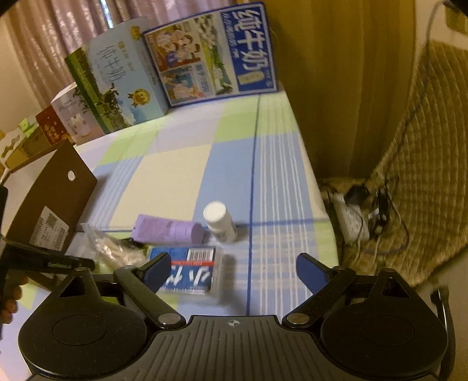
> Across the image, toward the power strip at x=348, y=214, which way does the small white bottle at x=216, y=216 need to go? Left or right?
Right.
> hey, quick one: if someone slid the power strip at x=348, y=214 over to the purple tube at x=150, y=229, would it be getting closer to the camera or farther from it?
Closer.
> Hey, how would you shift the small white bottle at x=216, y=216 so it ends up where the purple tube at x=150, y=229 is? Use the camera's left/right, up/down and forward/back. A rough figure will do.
Left by 9 centimeters, down by 2 centimeters, forward by 4 centimeters.
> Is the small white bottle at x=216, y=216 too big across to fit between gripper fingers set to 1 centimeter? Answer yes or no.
Yes.
